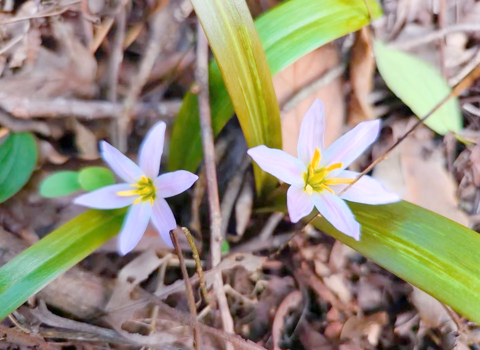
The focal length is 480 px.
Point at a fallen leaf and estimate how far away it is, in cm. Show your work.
Pixel: (325, 93)
Edge pixels: (295, 155), (318, 48)
Apparent size = sqrt((318 - 295)^2 + (155 - 48)^2) = 109 px
Physical size ≈ 3.3 cm
Depth = focal length * physical size / apparent size = 480 * 3.3 / 109 = 14.5 cm
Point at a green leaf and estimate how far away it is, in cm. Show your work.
Pixel: (418, 87)
Edge pixels: (373, 41), (461, 129)
Apparent size = sqrt((461 - 373)^2 + (129 - 41)^2) = 124 px
Physical size ≈ 3.8 cm
Depth = focal length * physical size / apparent size = 480 * 3.8 / 124 = 14.7 cm
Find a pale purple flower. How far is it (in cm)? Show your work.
Pixel: (325, 173)
Edge pixels: (260, 145), (385, 203)
Apparent size = sqrt((385 - 260)^2 + (203 - 145)^2) = 138 px
Physical size ≈ 3.2 cm
Depth = focal length * physical size / apparent size = 480 * 3.2 / 138 = 11.1 cm
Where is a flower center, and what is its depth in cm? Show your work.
Pixel: (320, 175)
Edge pixels: (304, 173), (349, 183)
Apparent size = sqrt((349 - 304)^2 + (183 - 173)^2) = 46 px
Physical size ≈ 1.1 cm
Depth = focal length * physical size / apparent size = 480 * 1.1 / 46 = 11.5 cm
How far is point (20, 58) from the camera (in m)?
0.143
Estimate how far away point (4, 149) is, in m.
0.137
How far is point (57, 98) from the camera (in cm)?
14.3
